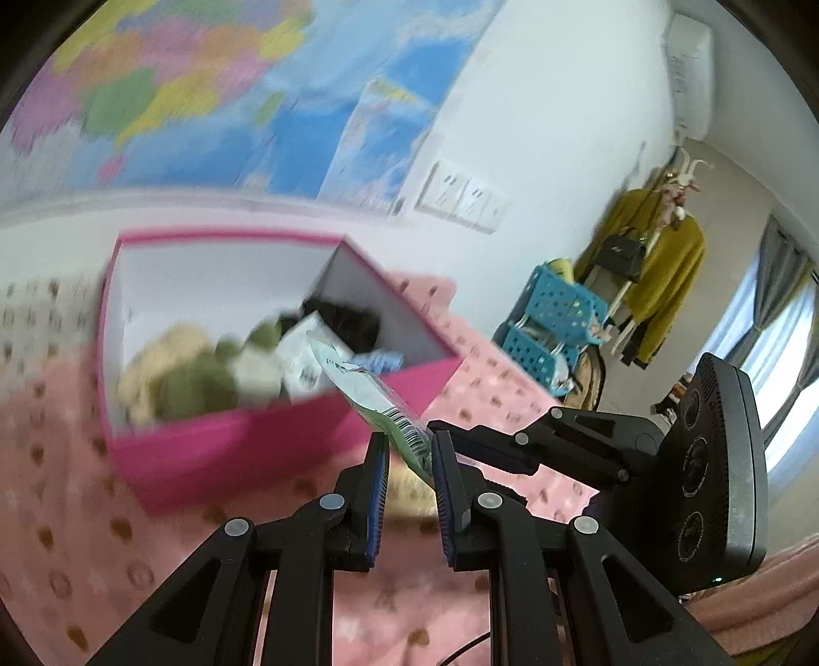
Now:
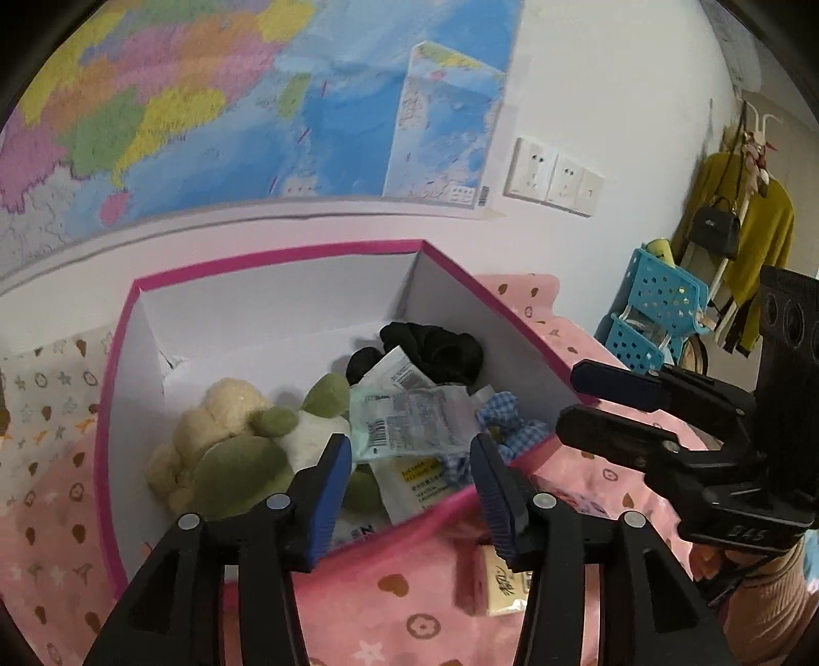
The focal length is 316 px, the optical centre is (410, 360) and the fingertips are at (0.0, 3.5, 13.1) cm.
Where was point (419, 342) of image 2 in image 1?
[332, 312]
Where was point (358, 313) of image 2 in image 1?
[284, 289]
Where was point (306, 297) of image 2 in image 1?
[247, 270]
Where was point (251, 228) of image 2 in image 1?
[213, 209]
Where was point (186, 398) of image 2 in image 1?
[141, 345]
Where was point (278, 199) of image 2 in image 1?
[238, 190]
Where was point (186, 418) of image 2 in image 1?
[148, 356]
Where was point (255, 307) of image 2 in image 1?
[207, 274]
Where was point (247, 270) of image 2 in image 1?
[206, 243]
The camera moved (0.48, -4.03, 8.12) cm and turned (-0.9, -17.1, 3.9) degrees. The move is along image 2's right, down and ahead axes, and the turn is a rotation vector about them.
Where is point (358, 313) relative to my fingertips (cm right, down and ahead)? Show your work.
Match in image 1: (284, 289)
Lens distortion: too large to triangulate
Depth by eye ≈ 34.7 cm
Right of the camera = (x − centre x) × depth / focal length = (358 − 410) × 34.7 / 316 = -5.7 cm
Down from the camera = (y − centre y) × depth / focal length = (313 − 360) × 34.7 / 316 = -5.2 cm
Offset = (right, down, depth) − fingertips = (-5.7, -5.2, 34.7) − (0.0, 3.5, 13.1) = (-5.7, -8.7, 21.6) cm
Is that point where the fingertips would close? no
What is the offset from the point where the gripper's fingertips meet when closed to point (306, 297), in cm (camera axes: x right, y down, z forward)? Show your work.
Match in image 1: (247, 270)
Lens distortion: too large to triangulate
Depth by eye ≈ 29.6 cm
Right of the camera ≈ -10.3 cm
Down from the camera ≈ -6.2 cm
Offset = (right, down, depth) − fingertips = (-10.3, -6.2, 29.6) − (0.0, 3.5, 13.1) = (-10.3, -9.7, 16.5) cm
Is that point where the fingertips would close? no
